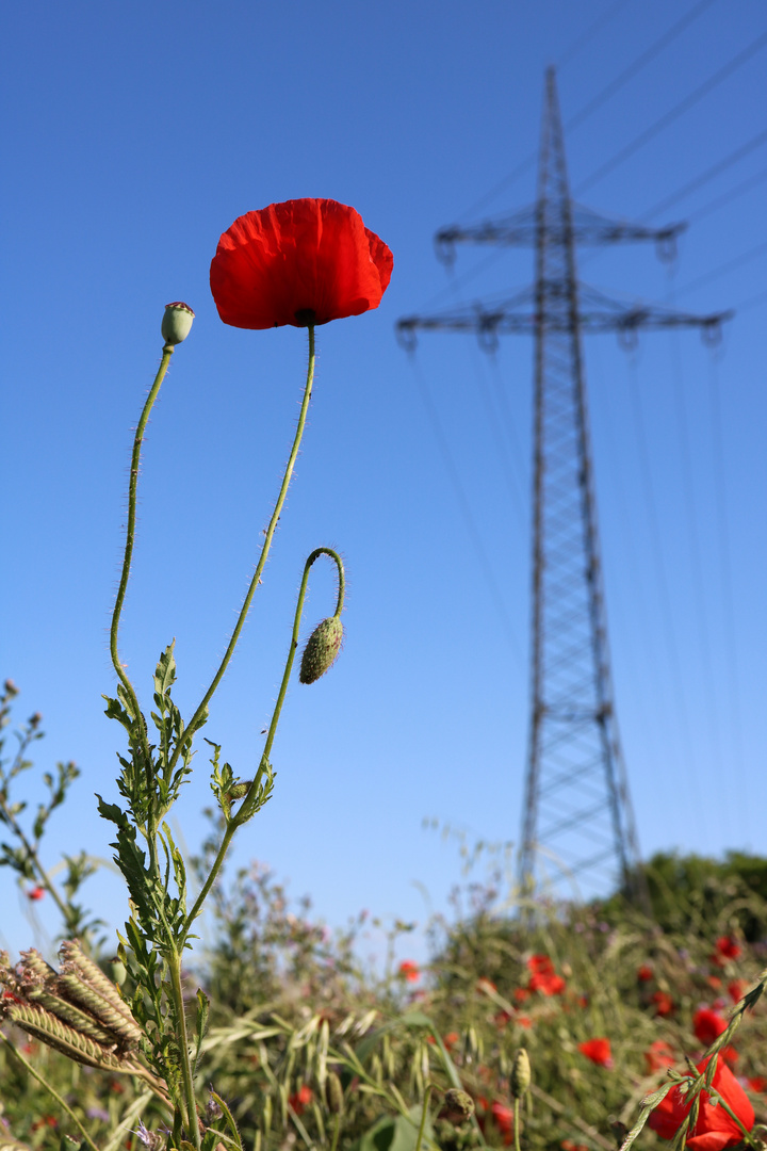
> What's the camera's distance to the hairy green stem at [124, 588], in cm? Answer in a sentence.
The distance from the camera to the hairy green stem at [124, 588] is 47.6 cm.
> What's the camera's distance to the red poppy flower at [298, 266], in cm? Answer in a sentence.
The distance from the camera to the red poppy flower at [298, 266] is 54.4 cm.
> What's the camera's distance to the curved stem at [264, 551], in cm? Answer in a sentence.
The distance from the camera to the curved stem at [264, 551] is 48.2 cm.
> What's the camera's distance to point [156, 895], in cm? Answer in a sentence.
The distance from the camera to point [156, 895] is 46.5 cm.
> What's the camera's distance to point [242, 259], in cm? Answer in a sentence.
The distance from the camera to point [242, 259] is 54.4 cm.
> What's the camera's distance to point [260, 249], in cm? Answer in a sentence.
The distance from the camera to point [260, 249] is 54.3 cm.
